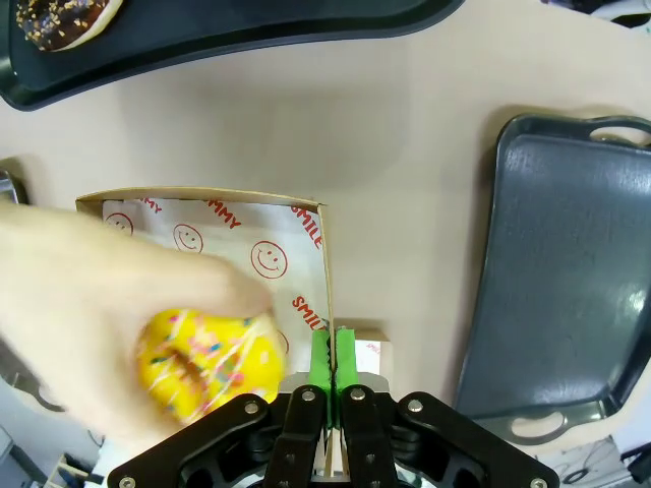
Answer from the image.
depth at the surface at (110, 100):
11.2 in
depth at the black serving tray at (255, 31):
10.0 in
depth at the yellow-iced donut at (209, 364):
6.6 in
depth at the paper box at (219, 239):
6.0 in
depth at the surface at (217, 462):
3.3 in
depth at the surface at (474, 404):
15.9 in
